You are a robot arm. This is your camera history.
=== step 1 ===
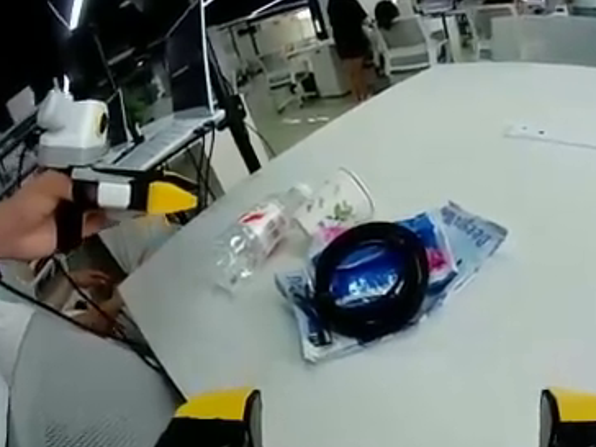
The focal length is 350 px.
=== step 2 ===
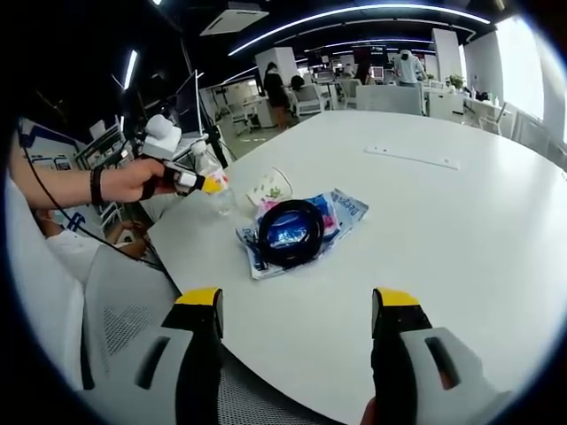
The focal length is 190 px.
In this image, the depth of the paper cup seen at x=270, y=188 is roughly 36 cm.
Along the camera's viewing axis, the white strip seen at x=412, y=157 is 44 cm out.
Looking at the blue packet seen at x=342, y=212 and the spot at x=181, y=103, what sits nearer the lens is the blue packet seen at x=342, y=212.
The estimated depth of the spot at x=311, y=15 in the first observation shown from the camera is 496 cm.
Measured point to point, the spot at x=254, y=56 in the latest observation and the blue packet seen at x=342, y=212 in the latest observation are 627 cm apart.
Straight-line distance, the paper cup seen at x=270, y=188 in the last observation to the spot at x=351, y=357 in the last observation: 31 cm.
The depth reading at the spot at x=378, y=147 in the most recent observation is 52 cm.
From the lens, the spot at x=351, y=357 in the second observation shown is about 15 cm away.
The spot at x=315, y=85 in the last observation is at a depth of 239 cm.
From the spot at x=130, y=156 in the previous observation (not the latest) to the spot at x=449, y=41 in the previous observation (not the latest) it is 335 cm.
